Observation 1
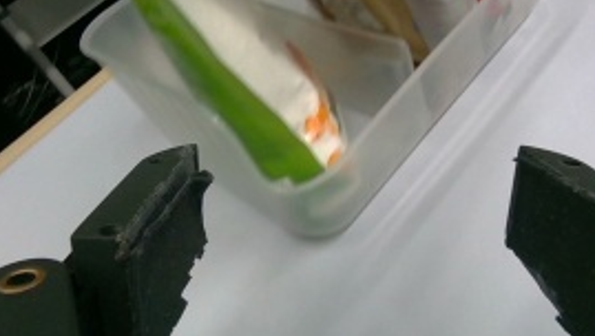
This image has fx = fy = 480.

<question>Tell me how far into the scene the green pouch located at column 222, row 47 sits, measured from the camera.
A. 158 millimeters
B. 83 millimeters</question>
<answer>A</answer>
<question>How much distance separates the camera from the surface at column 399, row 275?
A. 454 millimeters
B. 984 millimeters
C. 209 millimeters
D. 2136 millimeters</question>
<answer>C</answer>
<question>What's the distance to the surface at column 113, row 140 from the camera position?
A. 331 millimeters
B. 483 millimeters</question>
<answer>A</answer>
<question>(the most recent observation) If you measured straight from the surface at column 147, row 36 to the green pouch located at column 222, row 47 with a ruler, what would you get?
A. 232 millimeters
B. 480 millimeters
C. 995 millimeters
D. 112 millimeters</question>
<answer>D</answer>
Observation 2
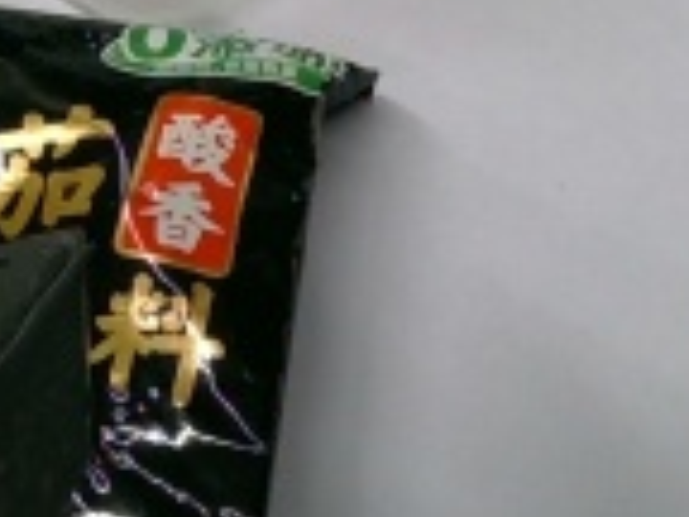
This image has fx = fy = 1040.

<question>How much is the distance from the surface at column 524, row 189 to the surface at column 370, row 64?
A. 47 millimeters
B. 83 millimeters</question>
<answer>A</answer>
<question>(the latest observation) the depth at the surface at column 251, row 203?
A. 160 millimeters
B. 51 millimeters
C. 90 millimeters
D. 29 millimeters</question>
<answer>A</answer>
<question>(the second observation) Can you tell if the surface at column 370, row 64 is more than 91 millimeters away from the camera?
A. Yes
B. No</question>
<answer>A</answer>
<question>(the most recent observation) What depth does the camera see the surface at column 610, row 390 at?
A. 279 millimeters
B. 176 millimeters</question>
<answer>B</answer>
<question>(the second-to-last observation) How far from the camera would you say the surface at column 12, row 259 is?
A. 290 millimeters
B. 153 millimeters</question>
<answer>A</answer>
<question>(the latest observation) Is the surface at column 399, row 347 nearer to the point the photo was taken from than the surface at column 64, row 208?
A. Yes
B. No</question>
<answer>B</answer>
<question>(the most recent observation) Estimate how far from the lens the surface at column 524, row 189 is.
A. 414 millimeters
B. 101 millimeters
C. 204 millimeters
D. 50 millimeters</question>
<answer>C</answer>
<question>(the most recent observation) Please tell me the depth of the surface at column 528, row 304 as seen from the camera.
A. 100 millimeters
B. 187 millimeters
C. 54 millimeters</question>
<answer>B</answer>
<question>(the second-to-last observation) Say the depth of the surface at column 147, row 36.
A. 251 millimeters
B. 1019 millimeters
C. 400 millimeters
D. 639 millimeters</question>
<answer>A</answer>
